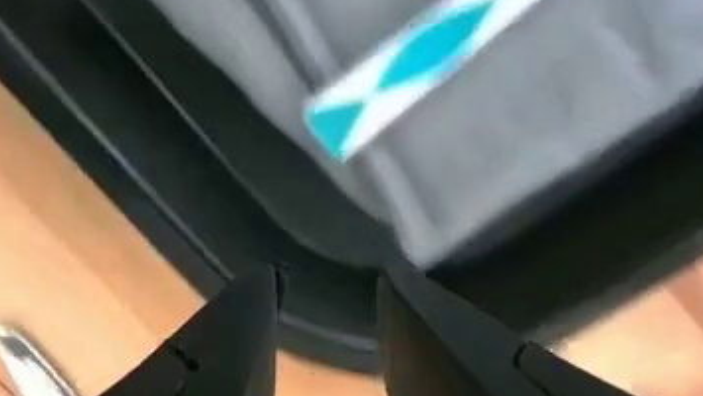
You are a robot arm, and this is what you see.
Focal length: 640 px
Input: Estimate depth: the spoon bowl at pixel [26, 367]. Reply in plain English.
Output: It's 19.0 cm away.
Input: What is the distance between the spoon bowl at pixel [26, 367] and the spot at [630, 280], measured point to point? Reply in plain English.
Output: Somewhere around 17.3 cm.
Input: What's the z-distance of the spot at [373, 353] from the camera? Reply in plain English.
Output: Roughly 17.0 cm.
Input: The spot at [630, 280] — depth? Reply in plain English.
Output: About 16.4 cm from the camera.
